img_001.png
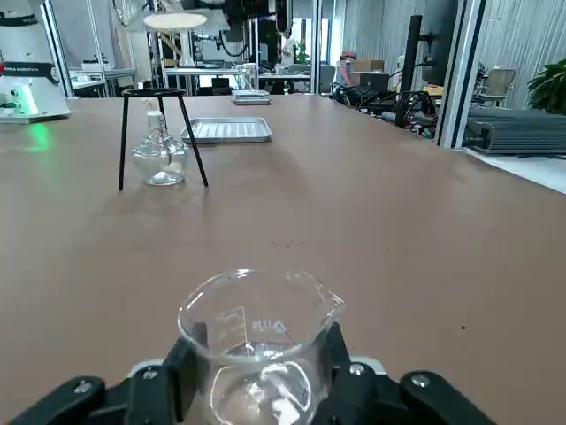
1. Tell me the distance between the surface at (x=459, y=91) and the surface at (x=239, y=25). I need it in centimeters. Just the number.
41.6
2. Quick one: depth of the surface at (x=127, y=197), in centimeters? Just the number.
43.7
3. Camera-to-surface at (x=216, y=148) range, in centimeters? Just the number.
68.4
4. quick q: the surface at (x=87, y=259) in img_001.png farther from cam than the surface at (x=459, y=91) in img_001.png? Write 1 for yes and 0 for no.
0
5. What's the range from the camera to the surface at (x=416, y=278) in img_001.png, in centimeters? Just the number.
28.2
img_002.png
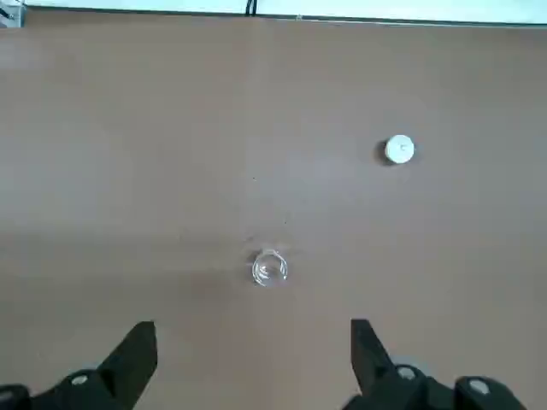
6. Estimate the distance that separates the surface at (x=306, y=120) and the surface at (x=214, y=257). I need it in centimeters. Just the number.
31.3
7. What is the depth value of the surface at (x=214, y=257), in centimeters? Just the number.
62.7
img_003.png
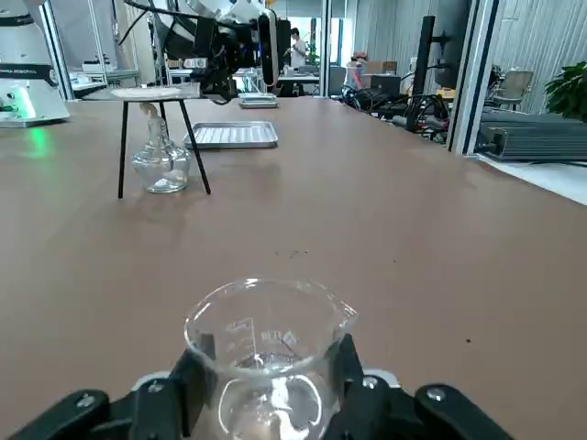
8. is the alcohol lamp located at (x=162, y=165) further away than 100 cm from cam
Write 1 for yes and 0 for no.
0
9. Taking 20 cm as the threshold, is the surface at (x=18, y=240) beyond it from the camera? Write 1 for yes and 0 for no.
1
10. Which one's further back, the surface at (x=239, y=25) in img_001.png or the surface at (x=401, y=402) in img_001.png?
surface at (x=239, y=25) in img_001.png
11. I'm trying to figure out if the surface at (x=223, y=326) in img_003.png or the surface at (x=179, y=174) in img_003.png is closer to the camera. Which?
surface at (x=223, y=326) in img_003.png
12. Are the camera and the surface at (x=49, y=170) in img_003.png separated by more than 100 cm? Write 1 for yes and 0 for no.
0
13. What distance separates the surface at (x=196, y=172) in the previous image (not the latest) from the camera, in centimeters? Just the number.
62.4
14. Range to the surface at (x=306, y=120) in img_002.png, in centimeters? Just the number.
62.8
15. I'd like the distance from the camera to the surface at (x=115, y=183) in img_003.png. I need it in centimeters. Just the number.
51.7
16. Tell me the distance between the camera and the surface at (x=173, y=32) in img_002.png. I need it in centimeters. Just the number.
62.0
